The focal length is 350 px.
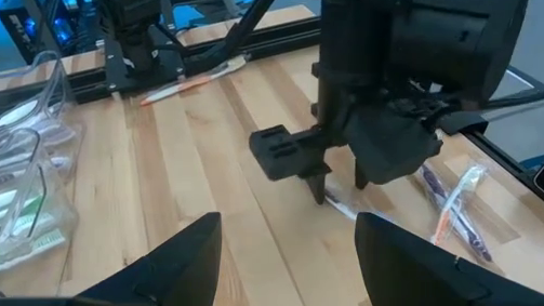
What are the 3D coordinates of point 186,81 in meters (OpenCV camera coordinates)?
(-0.138, -0.115, 0.566)

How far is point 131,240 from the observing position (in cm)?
36.0

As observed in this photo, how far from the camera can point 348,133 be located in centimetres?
30.5

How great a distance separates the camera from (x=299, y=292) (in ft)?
1.02

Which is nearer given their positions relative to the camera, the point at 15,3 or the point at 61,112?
the point at 61,112

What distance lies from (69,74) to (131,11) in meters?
0.24

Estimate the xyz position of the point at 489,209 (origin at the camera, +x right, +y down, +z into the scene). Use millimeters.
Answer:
(224, 58, 362)

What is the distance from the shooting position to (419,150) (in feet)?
0.91

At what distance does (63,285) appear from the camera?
327 millimetres

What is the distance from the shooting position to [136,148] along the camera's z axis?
0.47 m

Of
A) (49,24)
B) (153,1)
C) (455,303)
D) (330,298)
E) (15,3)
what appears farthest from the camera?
(15,3)

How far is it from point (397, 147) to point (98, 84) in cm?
48.7

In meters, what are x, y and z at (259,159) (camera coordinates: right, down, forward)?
(-0.012, 0.006, 0.329)

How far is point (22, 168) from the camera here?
433 millimetres

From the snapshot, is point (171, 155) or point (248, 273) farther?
point (171, 155)

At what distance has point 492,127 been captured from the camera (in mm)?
1723

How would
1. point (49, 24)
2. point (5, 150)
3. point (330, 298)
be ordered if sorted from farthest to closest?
point (49, 24), point (5, 150), point (330, 298)

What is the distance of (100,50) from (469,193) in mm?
677

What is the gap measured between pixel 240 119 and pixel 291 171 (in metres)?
0.20

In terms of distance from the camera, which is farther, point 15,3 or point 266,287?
point 15,3

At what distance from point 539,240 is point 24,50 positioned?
2.65 meters

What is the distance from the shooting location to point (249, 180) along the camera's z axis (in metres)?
0.41

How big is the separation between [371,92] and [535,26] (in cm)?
285.1
